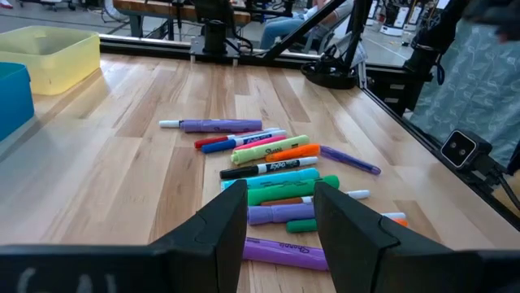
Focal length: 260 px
Depth from the camera, the purple marker at (262, 251) as reference: is the blue bin at (17, 107) closer or farther?
(a) closer (b) farther
b

If the orange marker at (309, 150) were pushed to the purple marker at (262, 251), would it move closer to the viewer or farther from the viewer?
(a) closer (b) farther
a

Imagine someone sliding the purple marker at (262, 251) over to the blue bin at (17, 107). Right or left, in the image?
(a) left (b) right
a

Must the gripper travel right to line up horizontally with the orange marker at (309, 150), which stays where it is?
(a) No (b) Yes
b

From the orange marker at (309, 150), which vertical direction in the image leads to the purple marker at (262, 251)? Choose up or down.
(a) up (b) down
b

